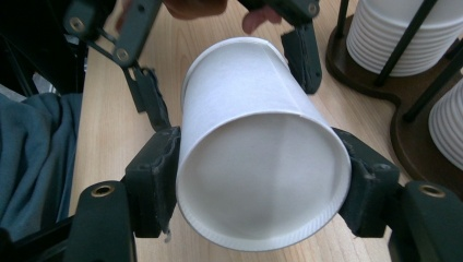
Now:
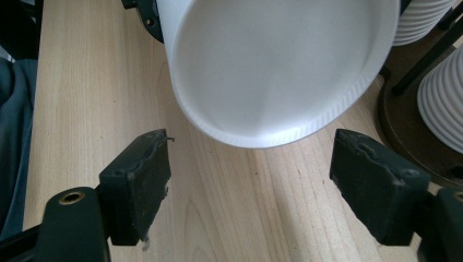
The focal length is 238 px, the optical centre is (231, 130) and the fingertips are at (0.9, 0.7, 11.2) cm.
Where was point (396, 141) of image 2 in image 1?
[410, 165]
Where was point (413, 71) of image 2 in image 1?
[421, 100]
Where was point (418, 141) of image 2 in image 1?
[433, 166]
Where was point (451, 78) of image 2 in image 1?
[458, 106]
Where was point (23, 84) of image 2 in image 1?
[69, 116]
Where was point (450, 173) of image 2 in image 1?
out of view
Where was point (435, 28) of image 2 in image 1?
[442, 58]
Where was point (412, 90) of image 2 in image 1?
[423, 116]
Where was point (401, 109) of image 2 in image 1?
[413, 135]
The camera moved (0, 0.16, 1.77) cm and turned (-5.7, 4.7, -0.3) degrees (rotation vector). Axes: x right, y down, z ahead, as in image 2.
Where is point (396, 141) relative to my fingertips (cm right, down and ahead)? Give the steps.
Same point in image 1: (410, 165)
Lens distortion: small
With the camera's turn undone = (410, 165) rotated by (5.7, -4.7, 0.3) degrees = (380, 141)
Shift in x = 380 - 396 = -16 px
Pixels from centre = 380 - 231 = 149 px
Depth = (focal length * move right - pixels from centre * move ahead) / shift = (238 * 0 - 149 * 1.77) / (-16) = (0 - 263.73) / (-16) = -263.73 / (-16) = 16.5 cm
Right of the camera ~ 11.6 cm
Down from the camera ~ 0.7 cm
Offset = (right, down, depth) - fingertips = (11.6, 0.7, 16.5) - (0.9, 0.7, 11.2) = (10.7, 0.0, 5.3) cm
Would the fingertips close on that exact spot? no
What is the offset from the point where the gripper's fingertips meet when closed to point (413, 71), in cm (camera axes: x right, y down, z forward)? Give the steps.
Same point in image 1: (421, 100)
Lens distortion: small
With the camera's turn undone = (421, 100) rotated by (5.7, -4.7, 0.3) degrees = (394, 79)
Shift in x = 394 - 413 = -19 px
Pixels from centre = 394 - 231 = 163 px
Depth = (focal length * move right - pixels from centre * move ahead) / shift = (238 * 0 - 163 * 1.77) / (-19) = (0 - 288.51) / (-19) = -288.51 / (-19) = 15.2 cm
Right of the camera ~ 11.8 cm
Down from the camera ~ -3.8 cm
Offset = (right, down, depth) - fingertips = (11.8, -3.8, 15.2) - (0.9, 0.7, 11.2) = (10.9, -4.5, 4.0) cm
Would the fingertips close on that exact spot? no
